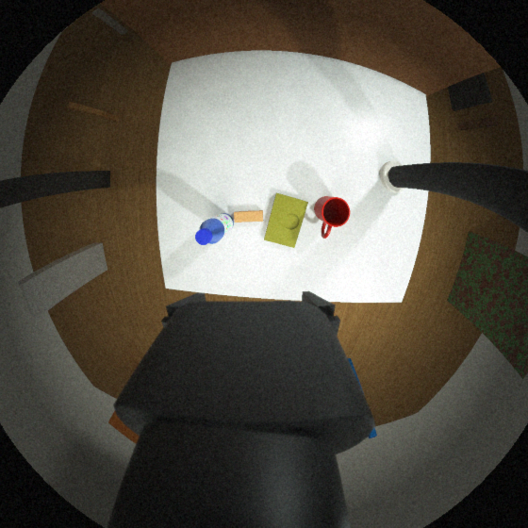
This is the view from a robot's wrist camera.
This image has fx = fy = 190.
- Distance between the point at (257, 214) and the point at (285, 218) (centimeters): 7
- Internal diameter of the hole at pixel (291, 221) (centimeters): 4
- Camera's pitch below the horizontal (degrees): 69
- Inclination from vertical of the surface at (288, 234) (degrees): 88
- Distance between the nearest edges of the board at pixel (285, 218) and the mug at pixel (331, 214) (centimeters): 2
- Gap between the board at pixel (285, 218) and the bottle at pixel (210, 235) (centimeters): 9
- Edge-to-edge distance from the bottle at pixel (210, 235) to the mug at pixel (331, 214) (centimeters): 21
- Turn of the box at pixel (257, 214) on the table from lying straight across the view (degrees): 2
